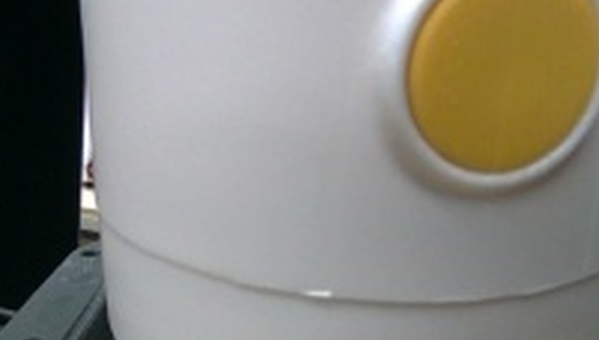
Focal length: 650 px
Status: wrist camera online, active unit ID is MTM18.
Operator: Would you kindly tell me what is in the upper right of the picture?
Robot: A round yellow button-like part
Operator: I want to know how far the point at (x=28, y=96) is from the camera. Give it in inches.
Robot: Around 52.2 inches.
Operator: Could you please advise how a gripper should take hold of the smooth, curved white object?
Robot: Gently, by its opposite sides
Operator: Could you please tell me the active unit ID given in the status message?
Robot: The active unit ID is MTM18.
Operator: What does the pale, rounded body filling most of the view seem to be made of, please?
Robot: It seems to be made of smooth, glossy plastic.
